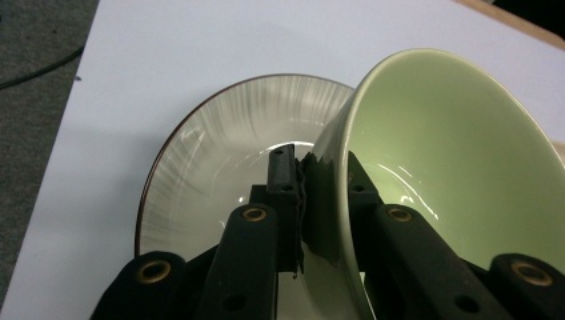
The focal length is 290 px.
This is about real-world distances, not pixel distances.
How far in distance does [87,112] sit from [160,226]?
0.075 m

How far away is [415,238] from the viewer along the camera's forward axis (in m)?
0.063

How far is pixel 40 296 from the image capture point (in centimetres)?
10.6

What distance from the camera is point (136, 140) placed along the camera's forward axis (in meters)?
0.144

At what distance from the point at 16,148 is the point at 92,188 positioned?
709 millimetres

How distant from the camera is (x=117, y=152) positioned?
0.453ft

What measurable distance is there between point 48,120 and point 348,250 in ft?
2.751

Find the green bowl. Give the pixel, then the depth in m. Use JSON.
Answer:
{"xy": [453, 139], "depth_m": 0.166}

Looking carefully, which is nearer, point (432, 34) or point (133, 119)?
point (133, 119)

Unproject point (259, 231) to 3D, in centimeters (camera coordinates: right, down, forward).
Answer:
(-0.5, 1.6, 6.6)

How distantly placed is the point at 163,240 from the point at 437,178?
0.157 meters

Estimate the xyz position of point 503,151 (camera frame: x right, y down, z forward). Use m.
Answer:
(0.119, -0.004, 0.153)

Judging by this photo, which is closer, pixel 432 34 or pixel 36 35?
pixel 432 34

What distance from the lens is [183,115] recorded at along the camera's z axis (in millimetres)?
160

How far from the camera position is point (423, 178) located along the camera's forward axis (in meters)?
0.179

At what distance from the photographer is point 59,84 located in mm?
718

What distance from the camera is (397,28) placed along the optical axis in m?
0.298

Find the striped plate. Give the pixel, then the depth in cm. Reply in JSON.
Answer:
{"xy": [213, 146], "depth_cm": 14.2}

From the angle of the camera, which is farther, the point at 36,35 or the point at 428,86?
the point at 36,35
